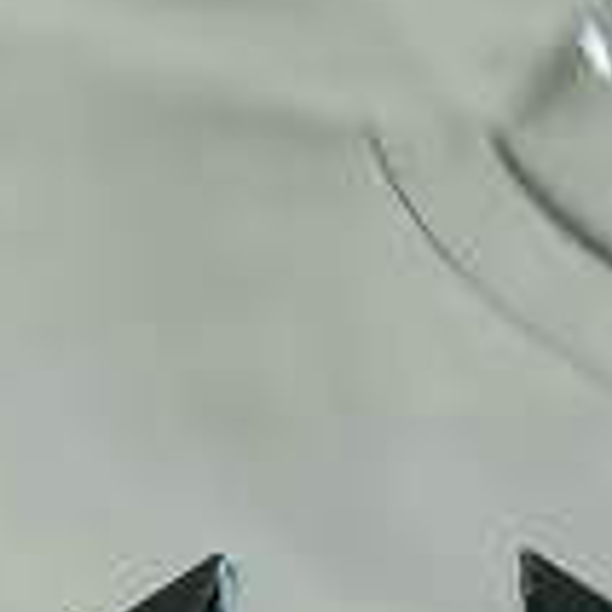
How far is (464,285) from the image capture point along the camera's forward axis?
0.985 feet

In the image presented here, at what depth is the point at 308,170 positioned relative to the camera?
30.2 cm

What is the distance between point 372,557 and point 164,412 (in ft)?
0.21

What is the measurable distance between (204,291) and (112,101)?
0.05 metres

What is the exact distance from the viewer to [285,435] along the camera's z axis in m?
0.32

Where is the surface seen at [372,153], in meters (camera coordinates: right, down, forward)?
(0.015, -0.034, 0.296)

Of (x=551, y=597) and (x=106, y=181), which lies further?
(x=106, y=181)

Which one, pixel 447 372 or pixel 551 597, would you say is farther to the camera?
pixel 447 372

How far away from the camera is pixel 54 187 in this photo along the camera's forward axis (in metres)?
0.32

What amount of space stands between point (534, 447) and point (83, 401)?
4.41 inches

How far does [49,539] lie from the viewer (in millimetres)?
344

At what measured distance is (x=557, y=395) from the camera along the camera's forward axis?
30.2 cm

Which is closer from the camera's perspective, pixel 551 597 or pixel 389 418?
pixel 551 597

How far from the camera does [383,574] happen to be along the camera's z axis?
327 mm

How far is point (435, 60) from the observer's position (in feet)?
0.94

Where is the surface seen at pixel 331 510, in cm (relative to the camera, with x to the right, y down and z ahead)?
(0.6, 5.1, 32.5)

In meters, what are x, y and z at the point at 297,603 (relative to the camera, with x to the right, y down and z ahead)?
(-0.002, 0.076, 0.335)

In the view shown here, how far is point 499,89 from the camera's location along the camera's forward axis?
0.29m

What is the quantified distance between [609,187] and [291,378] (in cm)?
8.6

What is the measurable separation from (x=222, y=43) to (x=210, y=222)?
4.1cm

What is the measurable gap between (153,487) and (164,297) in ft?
0.17
